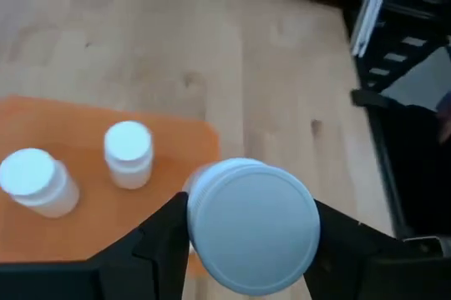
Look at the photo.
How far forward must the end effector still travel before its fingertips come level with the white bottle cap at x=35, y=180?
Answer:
It's 69 mm.
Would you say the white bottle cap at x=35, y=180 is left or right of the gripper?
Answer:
From what I can see, left.
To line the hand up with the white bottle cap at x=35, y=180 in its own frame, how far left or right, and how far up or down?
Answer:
You'd move 131 mm left and 25 mm down.
